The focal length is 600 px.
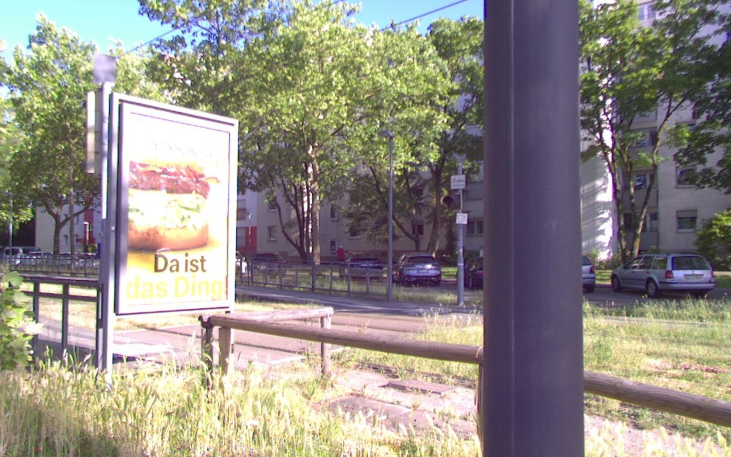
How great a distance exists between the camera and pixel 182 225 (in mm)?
5666

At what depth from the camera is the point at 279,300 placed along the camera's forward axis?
53.0ft

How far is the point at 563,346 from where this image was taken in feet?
27.3

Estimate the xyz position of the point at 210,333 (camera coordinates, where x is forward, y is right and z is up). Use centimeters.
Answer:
(1000, -265, -175)

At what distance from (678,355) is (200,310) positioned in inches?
243

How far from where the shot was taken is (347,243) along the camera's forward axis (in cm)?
5322

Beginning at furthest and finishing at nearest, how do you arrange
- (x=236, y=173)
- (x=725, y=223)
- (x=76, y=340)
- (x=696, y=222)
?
(x=696, y=222) → (x=725, y=223) → (x=76, y=340) → (x=236, y=173)

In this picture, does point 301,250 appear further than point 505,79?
Yes

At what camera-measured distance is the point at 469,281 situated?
25.4 meters

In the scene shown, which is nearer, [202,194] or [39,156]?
[202,194]

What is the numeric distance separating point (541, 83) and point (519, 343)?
718 centimetres

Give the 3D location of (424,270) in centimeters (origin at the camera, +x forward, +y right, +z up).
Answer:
(2612, 249, -175)

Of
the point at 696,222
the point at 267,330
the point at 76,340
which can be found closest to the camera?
the point at 76,340

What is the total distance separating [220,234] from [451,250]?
133 ft

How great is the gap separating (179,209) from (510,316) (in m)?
8.21

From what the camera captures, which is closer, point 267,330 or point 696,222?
point 267,330

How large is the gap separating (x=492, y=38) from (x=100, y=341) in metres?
8.38

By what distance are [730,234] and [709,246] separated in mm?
1163

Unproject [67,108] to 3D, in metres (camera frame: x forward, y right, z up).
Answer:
(27.57, -14.28, 5.58)

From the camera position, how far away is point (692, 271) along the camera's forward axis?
19780 millimetres

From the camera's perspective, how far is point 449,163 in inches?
1637

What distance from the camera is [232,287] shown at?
613cm

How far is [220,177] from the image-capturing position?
606 cm
